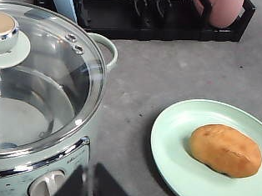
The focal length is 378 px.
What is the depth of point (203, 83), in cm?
65.9
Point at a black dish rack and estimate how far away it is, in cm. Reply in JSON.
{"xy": [151, 22], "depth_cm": 72.9}
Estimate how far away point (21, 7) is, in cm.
49.9
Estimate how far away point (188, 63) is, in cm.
69.3
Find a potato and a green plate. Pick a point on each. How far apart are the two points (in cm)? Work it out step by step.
Potato: at (225, 149), depth ≈ 50.0 cm
Green plate: at (209, 188), depth ≈ 50.7 cm
Difference in the image plane ≈ 5.7 cm
Depth difference = 50.7 − 50.0 = 0.7 cm
Total distance = √(difference in the image plane² + depth difference²) = √(5.7² + 0.7²) = 5.7 cm
